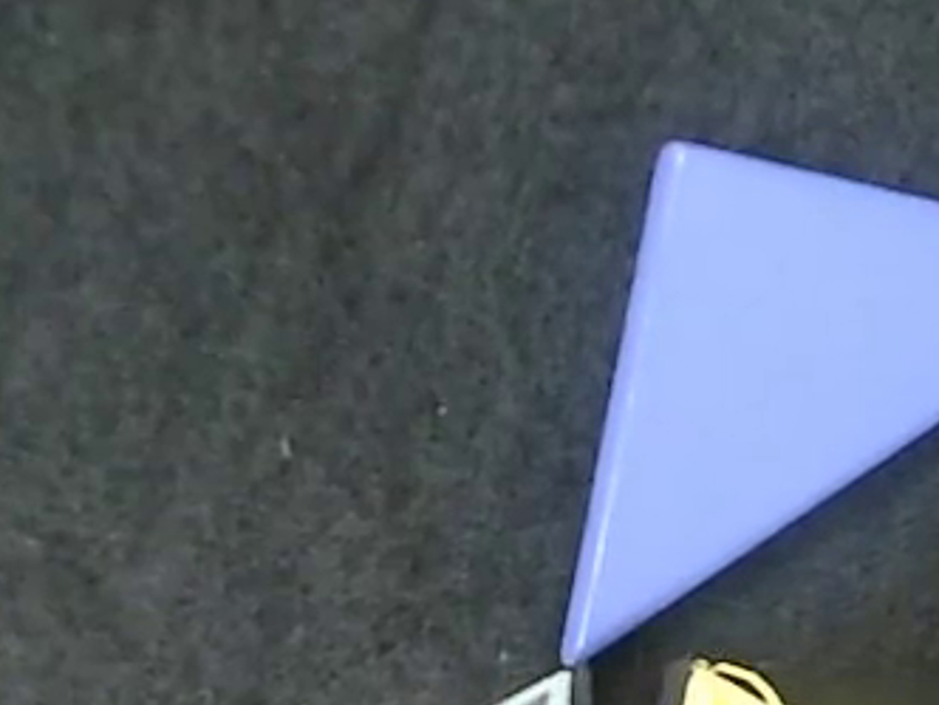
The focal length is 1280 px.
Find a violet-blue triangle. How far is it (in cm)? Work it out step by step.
Location: (813, 369)
Endpoints: (659, 155), (869, 468)
Size in the image = √((869 − 659)² + (468 − 155)²) = 377 px
Actual size ≈ 3.5 cm
Distance = focal length × actual size ÷ size in the image = 1280 × 3.5 ÷ 377 = 11.9 cm
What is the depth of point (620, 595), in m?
0.122
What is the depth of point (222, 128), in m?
0.118
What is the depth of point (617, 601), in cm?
12.3
